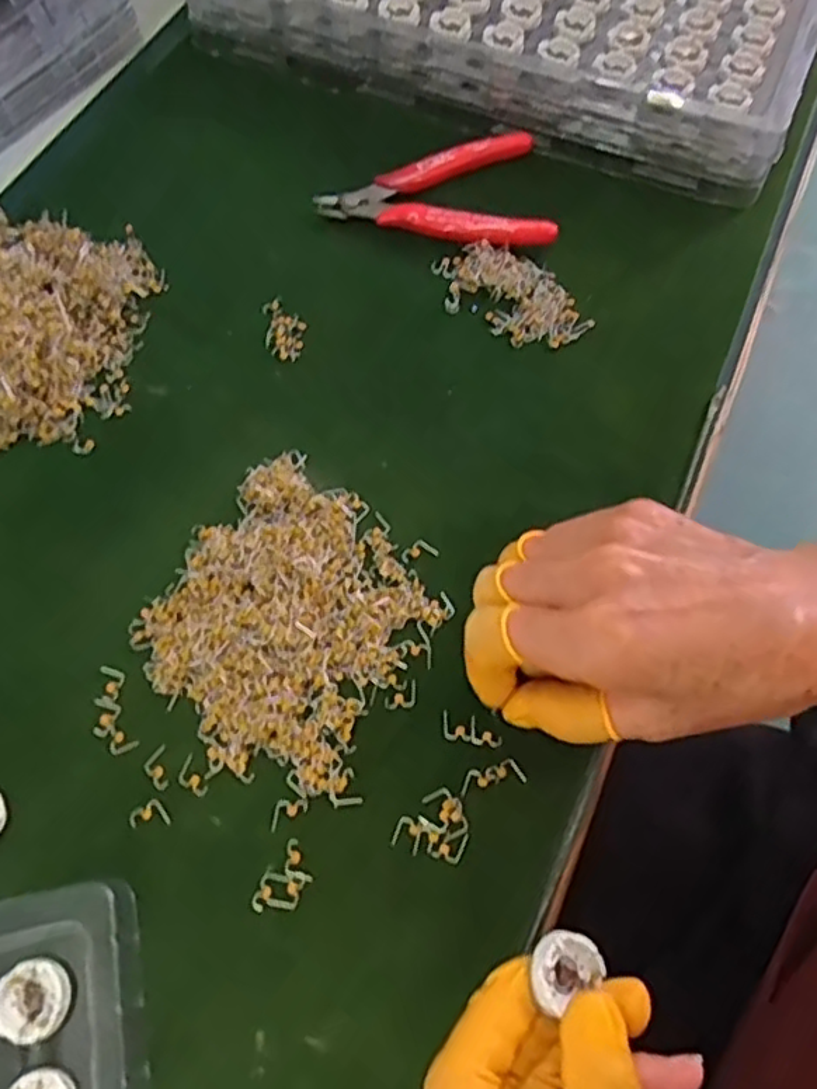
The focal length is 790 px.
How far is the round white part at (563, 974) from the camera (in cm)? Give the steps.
Edge pixels: (534, 1000), (595, 945)
Real size parallel to the image plane ≈ 2.4 cm
Apparent size = √((595 - 534)² + (1000 - 945)²) = 82 px
Distance from the camera = focal length · real size / apparent size = 790 · 2.4 / 82 = 23.1 cm
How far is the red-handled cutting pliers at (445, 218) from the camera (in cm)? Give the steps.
Edge pixels: (315, 209), (533, 147)
Real size parallel to the image plane ≈ 12.1 cm
Apparent size = √((533 - 315)² + (209 - 147)²) = 227 px
Distance from the camera = focal length · real size / apparent size = 790 · 12.1 / 227 = 42.1 cm
